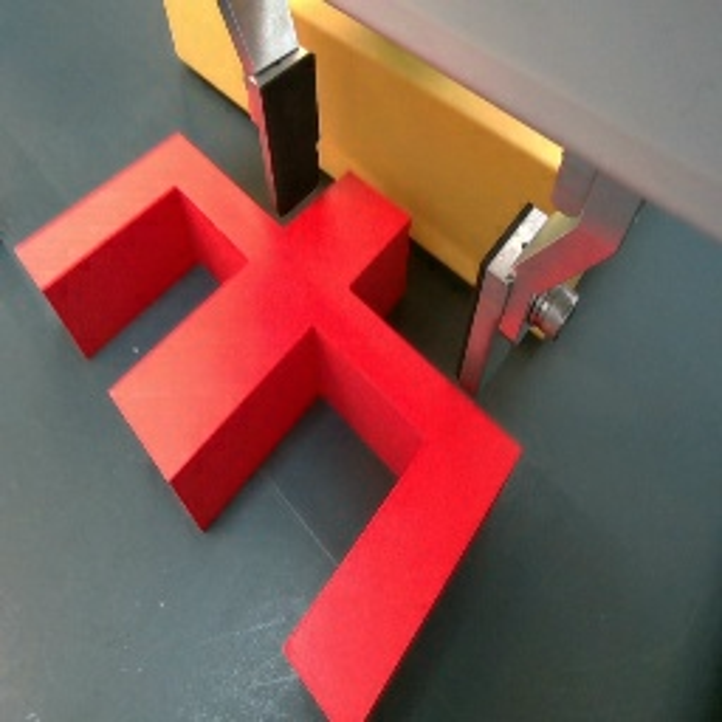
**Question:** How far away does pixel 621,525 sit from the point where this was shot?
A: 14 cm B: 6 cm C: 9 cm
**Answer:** A

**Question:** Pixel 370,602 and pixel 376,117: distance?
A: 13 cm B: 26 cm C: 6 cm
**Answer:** A

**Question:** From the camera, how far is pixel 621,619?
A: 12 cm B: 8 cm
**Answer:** A

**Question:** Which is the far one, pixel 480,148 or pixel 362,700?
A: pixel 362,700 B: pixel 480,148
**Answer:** B

